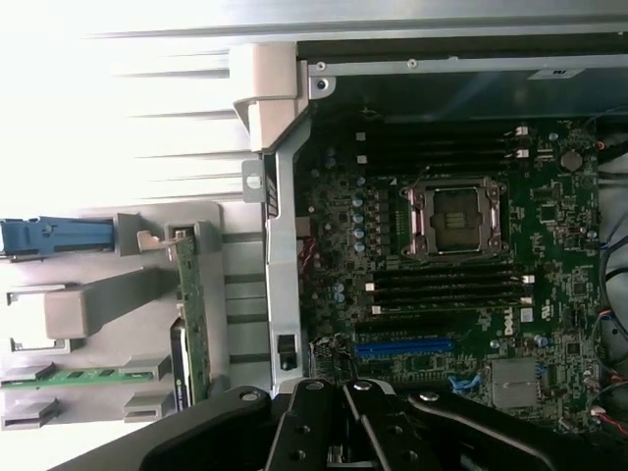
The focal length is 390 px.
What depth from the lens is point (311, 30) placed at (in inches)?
14.51

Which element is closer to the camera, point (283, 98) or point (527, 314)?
point (283, 98)

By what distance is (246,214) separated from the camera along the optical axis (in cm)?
37.5

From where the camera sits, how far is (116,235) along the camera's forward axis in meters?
0.329

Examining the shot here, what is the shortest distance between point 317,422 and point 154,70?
0.378 m

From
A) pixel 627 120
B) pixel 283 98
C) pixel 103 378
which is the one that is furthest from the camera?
pixel 627 120

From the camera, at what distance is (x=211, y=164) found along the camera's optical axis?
37.2 cm

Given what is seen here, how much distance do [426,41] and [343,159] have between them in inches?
6.04

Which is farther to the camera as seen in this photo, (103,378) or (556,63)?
(103,378)

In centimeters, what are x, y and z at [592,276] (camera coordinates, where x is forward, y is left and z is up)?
(36.9, -27.0, -3.5)

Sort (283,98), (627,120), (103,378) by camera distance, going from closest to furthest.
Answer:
(283,98), (103,378), (627,120)

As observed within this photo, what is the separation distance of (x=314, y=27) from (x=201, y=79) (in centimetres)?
11.9

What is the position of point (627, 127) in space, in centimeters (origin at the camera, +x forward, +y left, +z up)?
(37.6, -30.9, 11.1)

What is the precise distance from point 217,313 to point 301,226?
127 millimetres

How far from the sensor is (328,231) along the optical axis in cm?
35.8

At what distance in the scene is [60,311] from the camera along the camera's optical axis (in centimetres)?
23.0

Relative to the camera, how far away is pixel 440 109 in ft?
1.073

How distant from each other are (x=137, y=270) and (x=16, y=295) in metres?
0.110

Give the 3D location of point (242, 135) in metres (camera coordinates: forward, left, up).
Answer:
(0.372, 0.068, 0.100)

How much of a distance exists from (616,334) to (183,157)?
0.461 meters

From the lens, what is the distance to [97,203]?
370mm

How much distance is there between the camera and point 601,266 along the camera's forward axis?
36.2 centimetres

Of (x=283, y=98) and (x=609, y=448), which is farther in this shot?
(x=609, y=448)
